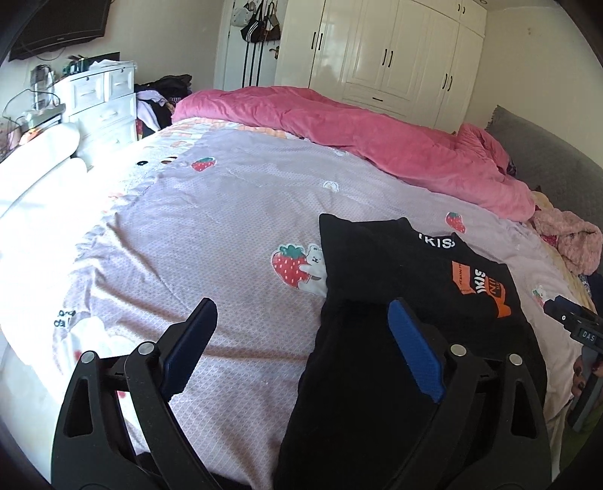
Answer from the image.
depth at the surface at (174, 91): 148 centimeters
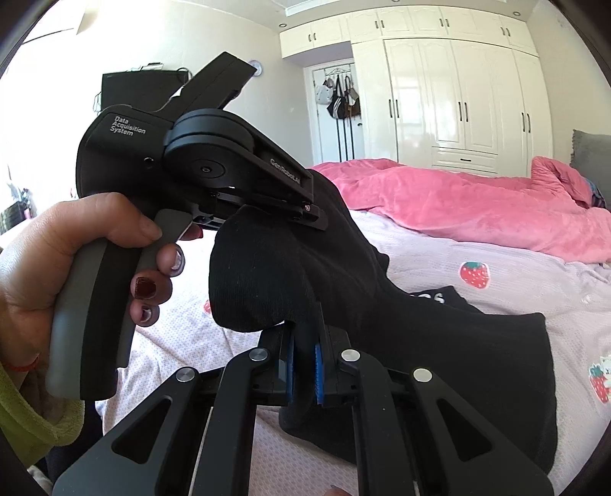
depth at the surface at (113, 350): 7 centimeters
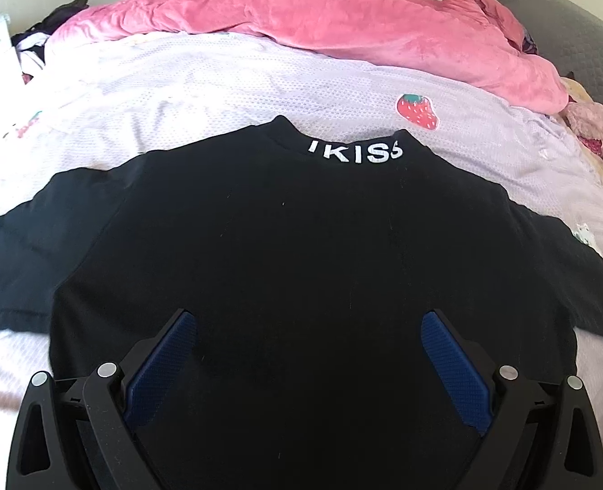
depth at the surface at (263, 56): 34 centimeters
